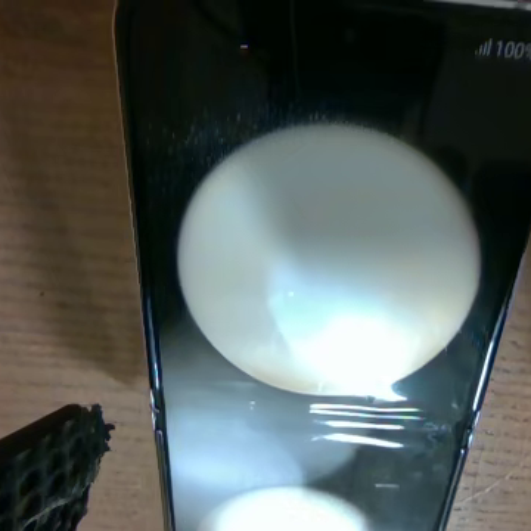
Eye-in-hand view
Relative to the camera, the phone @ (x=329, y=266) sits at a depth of 9 cm.
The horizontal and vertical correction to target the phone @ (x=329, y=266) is 0 cm to the right and 3 cm up.
